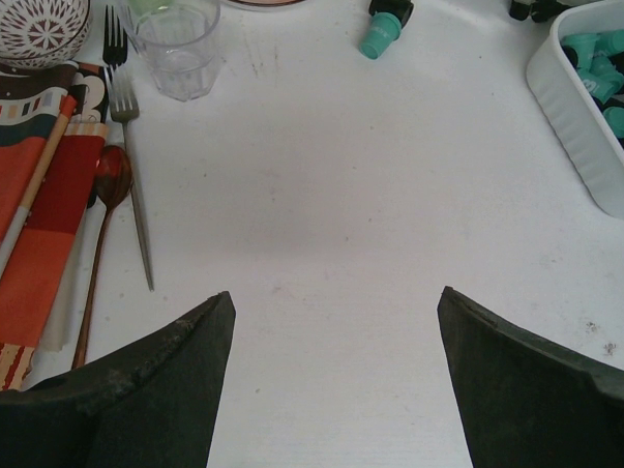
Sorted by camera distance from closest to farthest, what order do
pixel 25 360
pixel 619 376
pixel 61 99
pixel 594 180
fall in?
pixel 619 376 < pixel 25 360 < pixel 61 99 < pixel 594 180

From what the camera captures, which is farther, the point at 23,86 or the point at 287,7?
the point at 287,7

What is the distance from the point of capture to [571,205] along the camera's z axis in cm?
44.6

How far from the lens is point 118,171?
0.37 m

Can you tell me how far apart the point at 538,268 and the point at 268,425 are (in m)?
0.31

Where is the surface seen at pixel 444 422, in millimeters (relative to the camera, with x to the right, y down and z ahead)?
(120, 170, 363)

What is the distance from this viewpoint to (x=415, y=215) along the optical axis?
415 millimetres

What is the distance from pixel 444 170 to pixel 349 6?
22.5cm

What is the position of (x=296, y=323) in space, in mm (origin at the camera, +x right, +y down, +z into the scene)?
(-14, 81, 368)

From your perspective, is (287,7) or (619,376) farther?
(287,7)

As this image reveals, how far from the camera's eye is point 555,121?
452 millimetres

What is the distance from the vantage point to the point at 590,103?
402 mm

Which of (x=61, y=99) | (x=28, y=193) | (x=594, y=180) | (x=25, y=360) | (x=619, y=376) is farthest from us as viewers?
(x=594, y=180)

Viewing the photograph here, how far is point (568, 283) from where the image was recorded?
42.0 cm

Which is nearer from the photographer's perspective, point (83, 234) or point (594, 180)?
point (83, 234)

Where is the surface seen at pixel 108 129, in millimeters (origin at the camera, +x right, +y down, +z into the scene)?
(-187, -95, 367)

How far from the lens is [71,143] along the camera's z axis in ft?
1.19

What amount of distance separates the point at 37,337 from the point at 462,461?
370 mm

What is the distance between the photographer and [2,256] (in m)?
0.32

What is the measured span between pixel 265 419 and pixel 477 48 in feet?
1.55

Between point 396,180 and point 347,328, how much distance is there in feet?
0.53

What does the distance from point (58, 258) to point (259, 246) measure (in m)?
0.17

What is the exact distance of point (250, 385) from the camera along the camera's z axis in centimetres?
34.9
